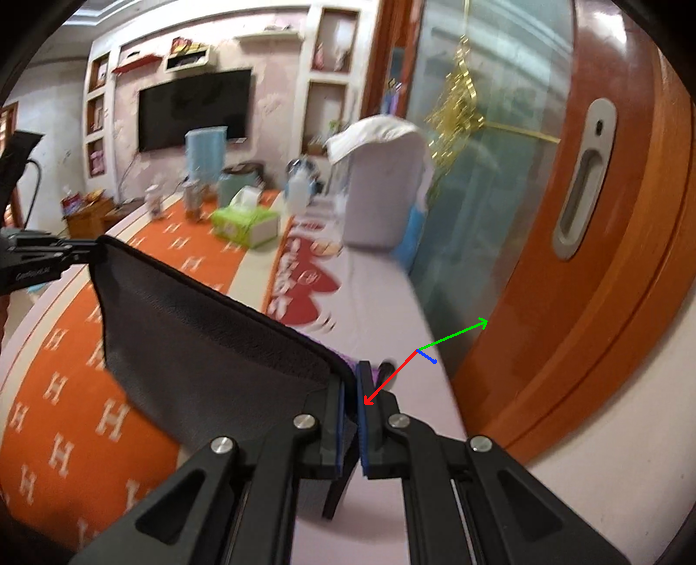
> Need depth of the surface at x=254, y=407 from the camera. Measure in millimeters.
146 millimeters.
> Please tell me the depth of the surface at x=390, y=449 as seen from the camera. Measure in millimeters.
68 millimeters.
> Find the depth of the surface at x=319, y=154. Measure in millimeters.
1837 millimeters.
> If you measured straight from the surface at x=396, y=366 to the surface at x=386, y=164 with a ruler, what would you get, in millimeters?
376 millimeters.
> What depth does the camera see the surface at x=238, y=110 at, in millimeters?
1548 millimeters.
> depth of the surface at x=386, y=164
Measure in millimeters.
471 millimeters.
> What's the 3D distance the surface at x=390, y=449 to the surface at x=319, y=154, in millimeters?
2129 millimeters.
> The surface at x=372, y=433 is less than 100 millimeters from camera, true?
Yes.
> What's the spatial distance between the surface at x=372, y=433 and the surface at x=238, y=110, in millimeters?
2274 millimeters.
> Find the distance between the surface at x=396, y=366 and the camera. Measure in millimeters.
345 millimeters.
